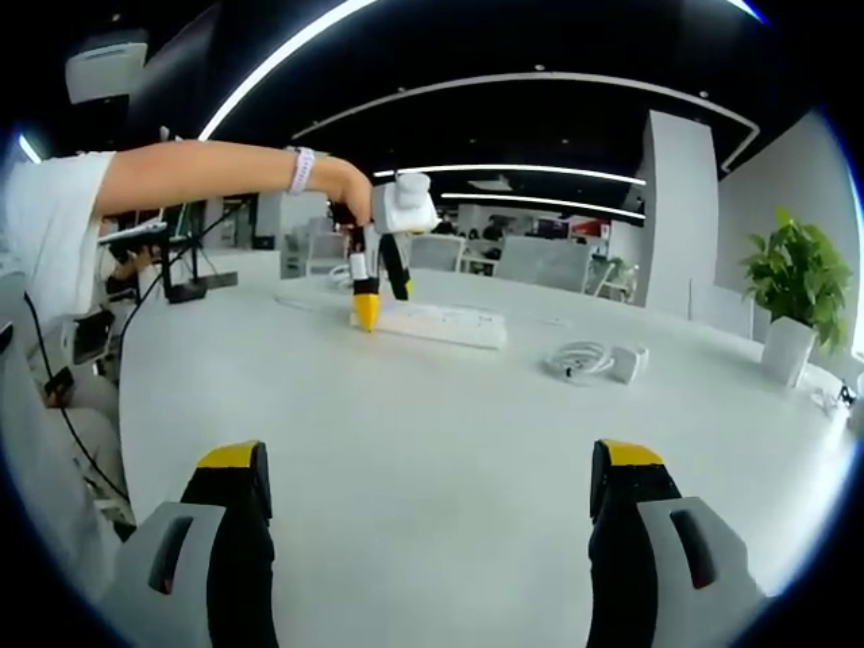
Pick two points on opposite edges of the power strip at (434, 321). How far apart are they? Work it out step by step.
True size ≈ 16.1 cm
Opposite edges: (380, 313), (506, 332)
Apparent size = √((506 - 380)² + (332 - 313)²) = 127 px
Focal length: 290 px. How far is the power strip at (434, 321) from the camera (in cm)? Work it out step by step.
Depth = focal length × true size / apparent size = 290 × 16.1 / 127 = 36.8 cm
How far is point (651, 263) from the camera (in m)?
1.873
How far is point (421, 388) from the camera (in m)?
0.233
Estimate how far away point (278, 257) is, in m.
1.959
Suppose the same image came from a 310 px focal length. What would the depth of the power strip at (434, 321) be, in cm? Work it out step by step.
Depth = focal length × true size / apparent size = 310 × 16.1 / 127 = 39.3 cm
